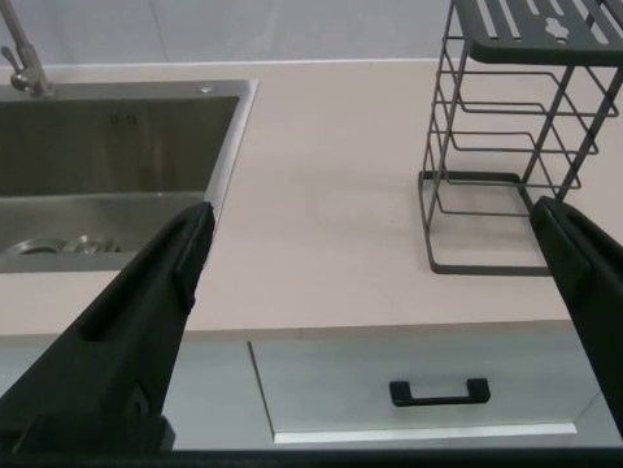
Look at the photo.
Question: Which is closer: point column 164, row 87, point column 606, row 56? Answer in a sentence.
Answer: Point column 606, row 56 is in front.

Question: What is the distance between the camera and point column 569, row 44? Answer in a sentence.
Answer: It's about 25.0 centimetres away.

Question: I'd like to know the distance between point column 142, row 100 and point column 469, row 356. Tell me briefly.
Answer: Roughly 57.7 centimetres in a straight line.

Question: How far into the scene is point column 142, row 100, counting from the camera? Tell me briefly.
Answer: Close to 65.8 centimetres.

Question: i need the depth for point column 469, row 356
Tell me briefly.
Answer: Estimated at 37.9 centimetres.

